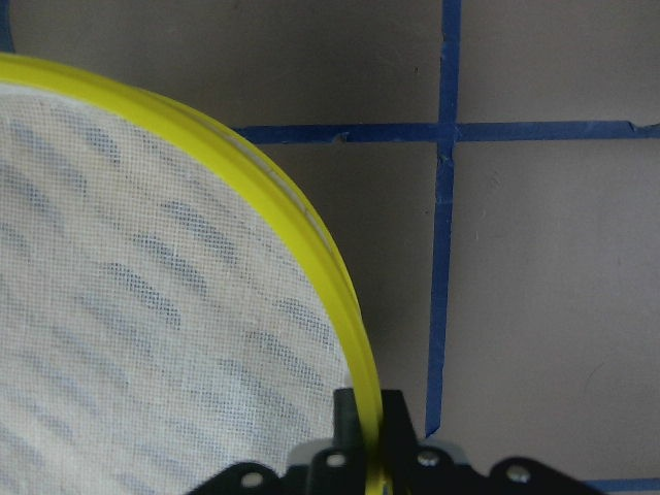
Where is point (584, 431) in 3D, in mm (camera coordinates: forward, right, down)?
(311, 164, 120)

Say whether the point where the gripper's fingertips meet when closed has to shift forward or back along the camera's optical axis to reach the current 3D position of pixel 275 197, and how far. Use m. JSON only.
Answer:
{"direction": "back", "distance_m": 0.032}

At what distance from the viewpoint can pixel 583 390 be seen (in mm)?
304

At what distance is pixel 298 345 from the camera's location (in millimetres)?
157

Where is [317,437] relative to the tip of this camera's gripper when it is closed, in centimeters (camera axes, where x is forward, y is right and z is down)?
(0.2, -1.7, 0.7)

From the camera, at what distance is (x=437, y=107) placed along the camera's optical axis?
262mm

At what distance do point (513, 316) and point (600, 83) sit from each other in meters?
0.140

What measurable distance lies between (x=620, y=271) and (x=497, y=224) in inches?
3.18

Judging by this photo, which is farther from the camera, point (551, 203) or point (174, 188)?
point (551, 203)

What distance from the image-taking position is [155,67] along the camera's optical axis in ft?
0.846

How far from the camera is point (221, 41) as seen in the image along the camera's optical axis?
0.254 m

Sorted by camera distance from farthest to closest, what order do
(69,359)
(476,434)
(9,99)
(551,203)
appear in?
1. (476,434)
2. (551,203)
3. (69,359)
4. (9,99)

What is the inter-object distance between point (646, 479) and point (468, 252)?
0.205 m

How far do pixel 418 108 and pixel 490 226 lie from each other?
79 mm

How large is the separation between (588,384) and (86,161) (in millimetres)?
306

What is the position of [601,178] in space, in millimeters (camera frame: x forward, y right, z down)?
(271, 153, -39)

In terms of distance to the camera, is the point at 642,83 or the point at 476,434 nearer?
the point at 642,83

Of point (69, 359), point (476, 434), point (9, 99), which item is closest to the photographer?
point (9, 99)

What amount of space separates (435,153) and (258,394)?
6.65 inches

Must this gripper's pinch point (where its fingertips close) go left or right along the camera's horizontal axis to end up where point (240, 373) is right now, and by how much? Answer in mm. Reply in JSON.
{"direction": "left", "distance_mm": 43}

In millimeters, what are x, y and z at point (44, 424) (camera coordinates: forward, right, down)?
(167, -100, 62)

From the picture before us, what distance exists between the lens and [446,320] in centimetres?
29.3

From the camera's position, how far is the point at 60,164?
14.7cm

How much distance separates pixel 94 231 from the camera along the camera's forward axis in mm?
153

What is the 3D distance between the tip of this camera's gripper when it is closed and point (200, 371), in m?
0.058

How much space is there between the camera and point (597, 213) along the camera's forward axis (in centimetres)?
27.6

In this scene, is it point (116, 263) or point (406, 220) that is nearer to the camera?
point (116, 263)
